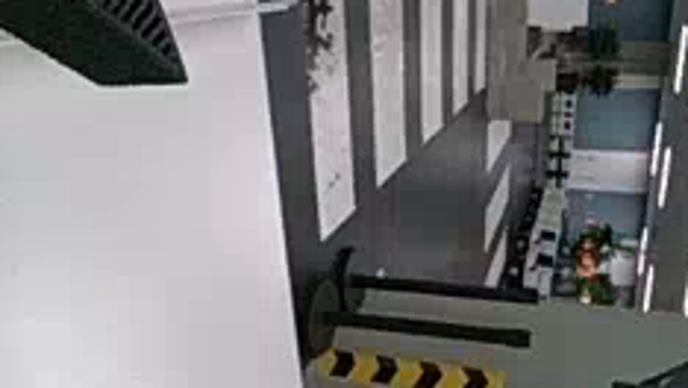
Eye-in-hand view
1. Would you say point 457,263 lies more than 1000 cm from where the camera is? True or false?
false
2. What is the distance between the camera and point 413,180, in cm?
400.5
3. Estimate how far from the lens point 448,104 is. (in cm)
478.8
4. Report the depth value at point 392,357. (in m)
2.715
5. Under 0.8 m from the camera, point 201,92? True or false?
true
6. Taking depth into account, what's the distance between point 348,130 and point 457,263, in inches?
121.9
